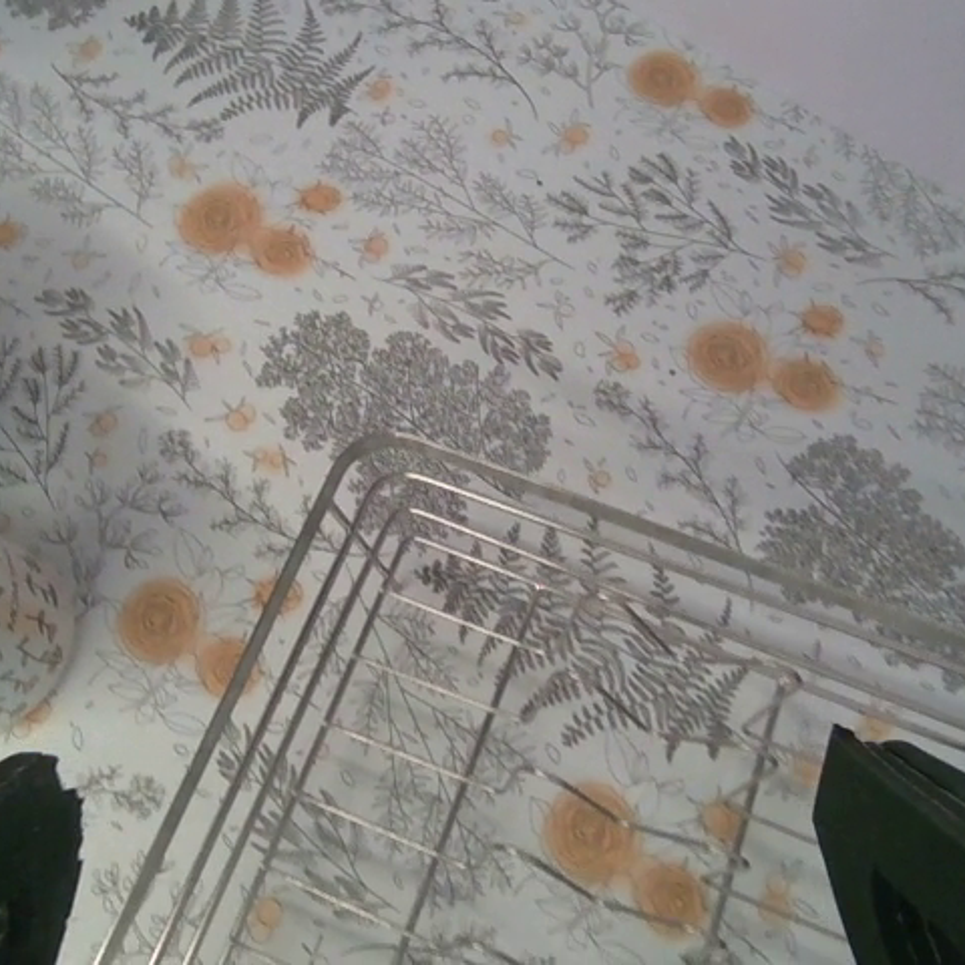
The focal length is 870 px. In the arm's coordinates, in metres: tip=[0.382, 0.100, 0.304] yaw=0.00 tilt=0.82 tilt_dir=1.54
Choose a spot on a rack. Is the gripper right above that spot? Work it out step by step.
Rack: at (505, 785)
Spot straight below the gripper: (454, 819)
Offset right in the picture ≈ 0.022 m
Offset up in the picture ≈ 0.015 m
Picture right, in the arm's axes = (cos(yaw), sin(yaw)) = (cos(0.00), sin(0.00)) = (1.000, 0.000)
Picture up, in the arm's axes = (-sin(yaw), cos(yaw)) = (0.000, 1.000)
Move = offset right * picture right + offset up * picture up = 0.022 * (1.000, 0.000) + 0.015 * (0.000, 1.000) = (0.022, 0.015) m
Goal = tip + move = (0.382, 0.100) + (0.022, 0.015) = (0.404, 0.115) m
Length of the move = sqrt(0.022^2 + 0.015^2) = 0.027 m
Lined up (within 0.02 m)? 0.027 >= 0.02, so no
